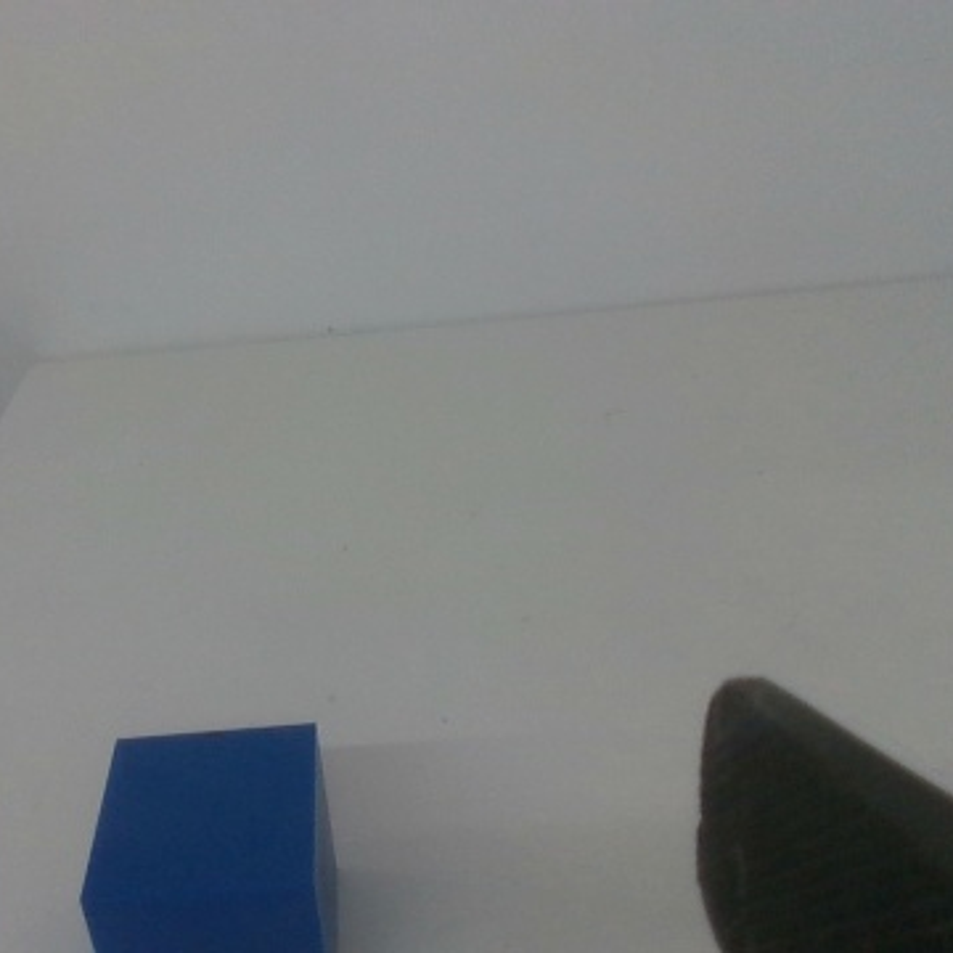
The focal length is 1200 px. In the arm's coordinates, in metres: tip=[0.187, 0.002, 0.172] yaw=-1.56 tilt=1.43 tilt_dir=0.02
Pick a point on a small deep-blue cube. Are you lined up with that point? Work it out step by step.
Small deep-blue cube: at (213, 843)
Spot straight below the gripper: below the picture
Offset right in the picture ≈ -0.037 m
Offset up in the picture ≈ 0.105 m
Picture right, in the arm's axes = (cos(yaw), sin(yaw)) = (cos(-1.56), sin(-1.56)) = (0.011, -1.000)
Picture up, in the arm's axes = (-sin(yaw), cos(yaw)) = (1.000, 0.011)
Move = offset right * picture right + offset up * picture up = -0.037 * (0.011, -1.000) + 0.105 * (1.000, 0.011) = (0.105, 0.038) m
New position = tip + move = (0.187, 0.002) + (0.105, 0.038) = (0.292, 0.040) m
Distance to move = sqrt(0.105^2 + 0.038^2) = 0.112 m
Lined up (within 0.02 m)? 0.112 >= 0.02, so no
